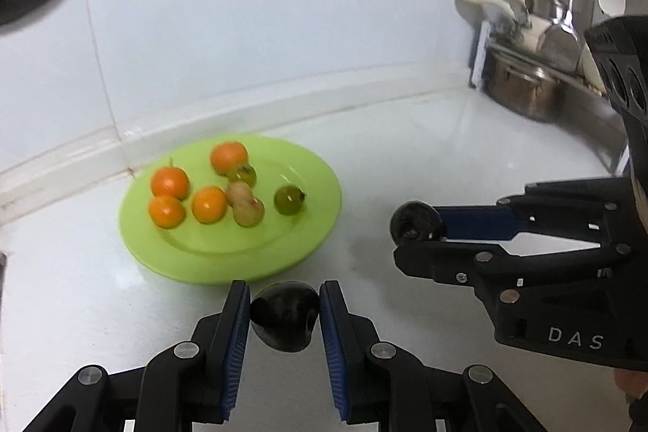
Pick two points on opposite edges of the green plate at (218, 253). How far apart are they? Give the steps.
True size: about 21.3 cm
Edge pixels: (119, 223), (341, 194)
Size in pixels = sqrt((341 - 119)^2 + (223 - 194)^2) = 224 px
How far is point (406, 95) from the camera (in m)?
0.541
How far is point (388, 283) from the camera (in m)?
0.248
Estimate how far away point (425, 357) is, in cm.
19.7
